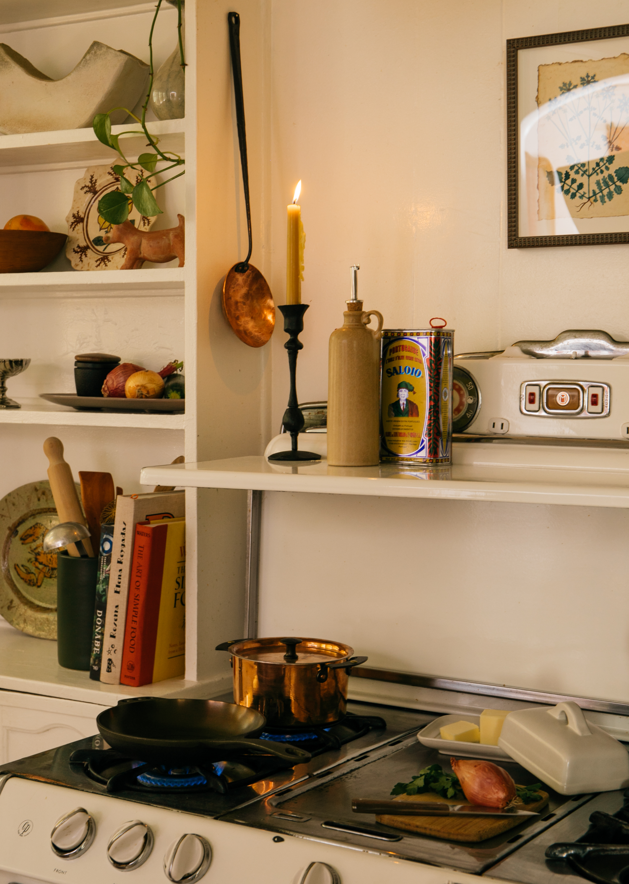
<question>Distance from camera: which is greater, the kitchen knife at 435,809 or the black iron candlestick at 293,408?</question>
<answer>the black iron candlestick</answer>
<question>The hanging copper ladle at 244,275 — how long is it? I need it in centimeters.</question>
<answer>55 centimetres</answer>
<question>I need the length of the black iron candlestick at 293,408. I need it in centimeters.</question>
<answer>24 centimetres</answer>
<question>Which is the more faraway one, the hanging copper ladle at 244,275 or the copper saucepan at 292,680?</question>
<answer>the hanging copper ladle</answer>
